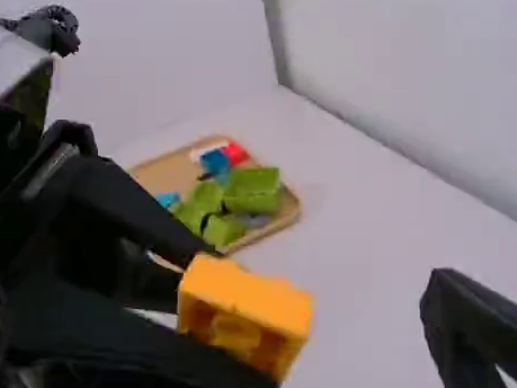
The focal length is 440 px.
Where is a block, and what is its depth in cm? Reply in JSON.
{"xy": [251, 315], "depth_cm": 10.4}
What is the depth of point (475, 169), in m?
0.53
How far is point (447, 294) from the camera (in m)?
0.08
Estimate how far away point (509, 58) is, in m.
0.43
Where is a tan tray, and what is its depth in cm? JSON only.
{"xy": [169, 173], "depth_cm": 70.4}
